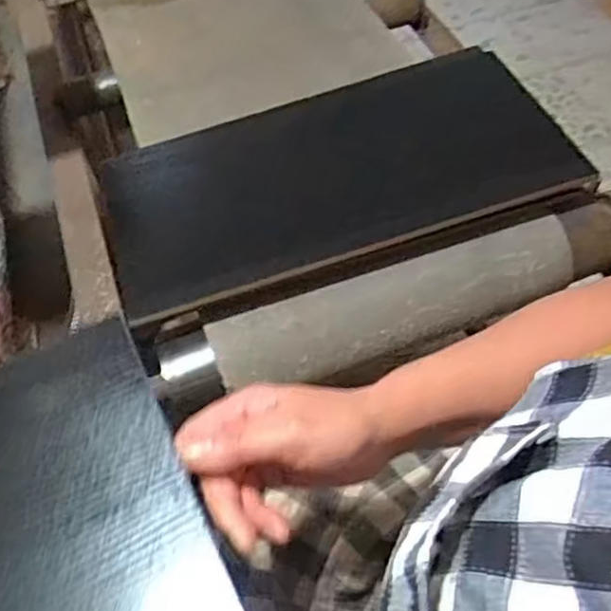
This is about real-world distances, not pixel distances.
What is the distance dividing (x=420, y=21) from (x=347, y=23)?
133 millimetres

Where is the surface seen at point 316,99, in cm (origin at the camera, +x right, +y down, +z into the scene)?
(1.4, -26.9, 90.9)

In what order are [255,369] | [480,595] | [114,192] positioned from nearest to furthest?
[480,595] < [255,369] < [114,192]

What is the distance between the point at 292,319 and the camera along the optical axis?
72.5 cm

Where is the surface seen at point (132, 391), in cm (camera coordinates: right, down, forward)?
(-10.0, 5.0, 40.9)

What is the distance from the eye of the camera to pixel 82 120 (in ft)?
3.559

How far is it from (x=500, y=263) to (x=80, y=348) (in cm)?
49.8

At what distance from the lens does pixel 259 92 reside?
0.922 m

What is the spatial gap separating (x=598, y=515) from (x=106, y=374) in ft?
0.897

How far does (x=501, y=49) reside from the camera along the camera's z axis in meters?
2.528

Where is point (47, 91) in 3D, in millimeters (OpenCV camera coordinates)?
(-396, -329, 1066)

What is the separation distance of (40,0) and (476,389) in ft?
4.229

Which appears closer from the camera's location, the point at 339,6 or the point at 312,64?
the point at 312,64

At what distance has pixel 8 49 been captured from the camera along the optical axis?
2353 mm

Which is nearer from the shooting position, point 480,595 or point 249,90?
point 480,595

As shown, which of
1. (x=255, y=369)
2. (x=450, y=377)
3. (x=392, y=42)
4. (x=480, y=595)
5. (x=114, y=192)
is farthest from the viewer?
(x=392, y=42)

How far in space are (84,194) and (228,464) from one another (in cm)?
61.4

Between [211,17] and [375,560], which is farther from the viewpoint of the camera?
[211,17]

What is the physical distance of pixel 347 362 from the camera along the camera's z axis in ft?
2.419

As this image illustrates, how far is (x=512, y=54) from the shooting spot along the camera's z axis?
95.25 inches

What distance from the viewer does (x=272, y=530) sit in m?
0.385

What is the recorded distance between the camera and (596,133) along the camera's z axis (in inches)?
82.58

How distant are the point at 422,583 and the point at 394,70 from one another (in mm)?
765
